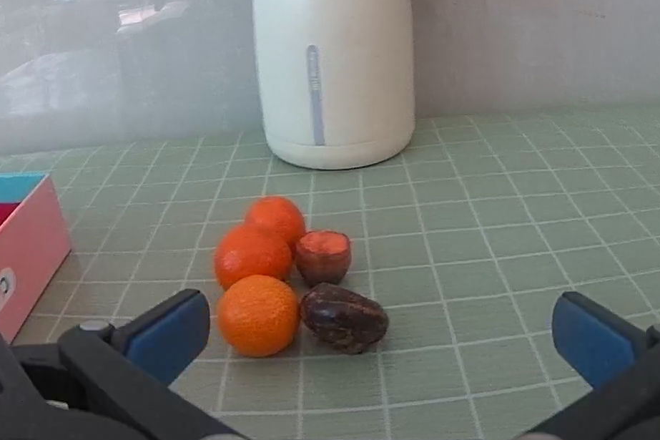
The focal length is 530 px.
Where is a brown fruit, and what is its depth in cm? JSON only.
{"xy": [349, 321], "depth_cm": 22.1}
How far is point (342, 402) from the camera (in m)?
0.211
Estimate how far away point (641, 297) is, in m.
0.258
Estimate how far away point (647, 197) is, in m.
0.352
